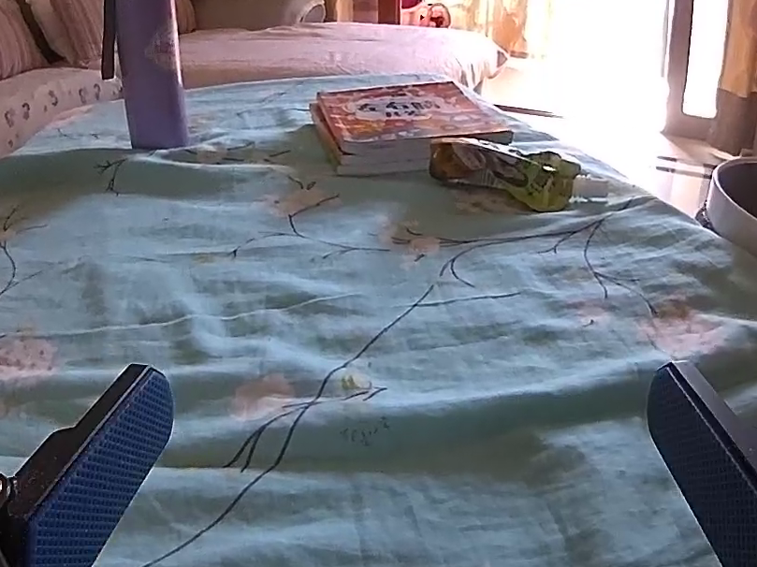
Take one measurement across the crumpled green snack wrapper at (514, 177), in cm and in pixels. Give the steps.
Actual size: about 11.7 cm
Edge pixels: (428, 164), (573, 186)
Size in the image = sqrt((573 - 428)^2 + (186 - 164)^2) = 147 px
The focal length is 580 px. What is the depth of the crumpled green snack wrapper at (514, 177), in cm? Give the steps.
Distance from the camera = focal length * actual size / size in the image = 580 * 11.7 / 147 = 46.2 cm
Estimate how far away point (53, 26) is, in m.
1.89
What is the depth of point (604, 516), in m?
0.18
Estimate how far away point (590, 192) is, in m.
0.43
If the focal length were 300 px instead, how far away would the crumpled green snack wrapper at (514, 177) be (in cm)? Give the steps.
Distance from the camera = focal length * actual size / size in the image = 300 * 11.7 / 147 = 23.9 cm
